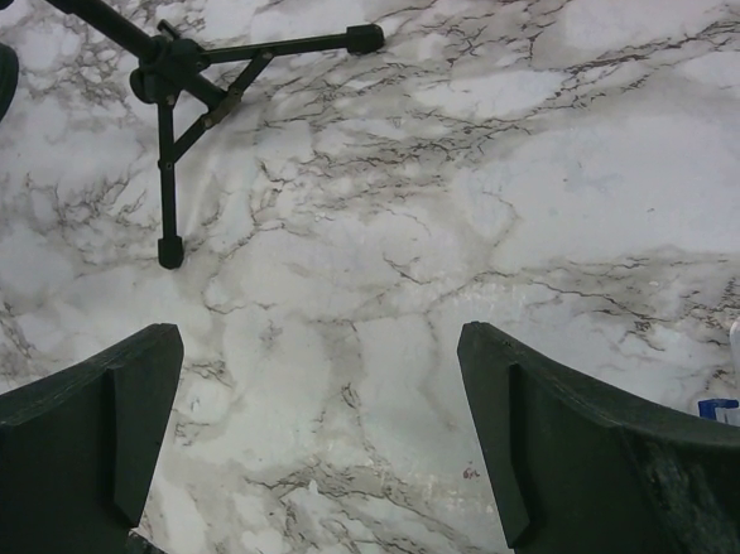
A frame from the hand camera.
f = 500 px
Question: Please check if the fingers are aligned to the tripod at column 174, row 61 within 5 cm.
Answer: no

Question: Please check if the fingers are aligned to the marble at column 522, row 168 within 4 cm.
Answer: no

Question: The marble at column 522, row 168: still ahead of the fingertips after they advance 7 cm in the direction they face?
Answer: yes

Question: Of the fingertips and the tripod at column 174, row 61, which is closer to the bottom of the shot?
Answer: the fingertips

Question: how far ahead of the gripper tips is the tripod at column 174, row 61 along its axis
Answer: around 192 mm

